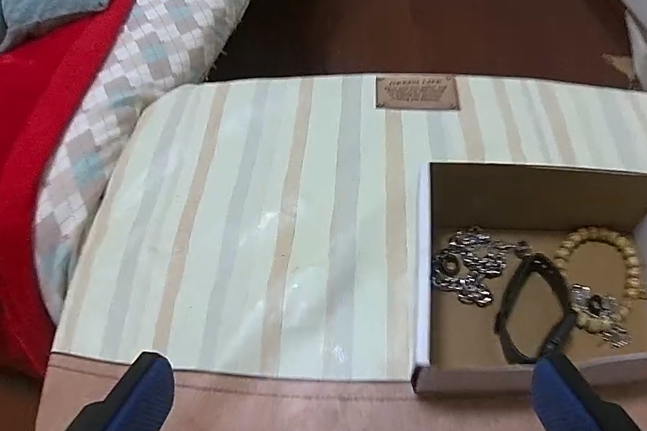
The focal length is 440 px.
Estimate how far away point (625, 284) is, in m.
0.269
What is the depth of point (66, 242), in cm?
31.8
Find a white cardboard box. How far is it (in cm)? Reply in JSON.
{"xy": [538, 202], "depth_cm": 27.0}
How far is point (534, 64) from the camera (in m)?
1.079
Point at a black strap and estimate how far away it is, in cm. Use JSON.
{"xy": [538, 262], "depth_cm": 27.4}
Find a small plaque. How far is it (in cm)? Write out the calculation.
Pixel: (400, 92)
Endpoints: (376, 92), (457, 92)
Apparent size = 457 − 376 = 81 px
Physical size ≈ 7.4 cm
Distance = focal length × physical size ÷ apparent size = 440 × 7.4 ÷ 81 = 40.2 cm
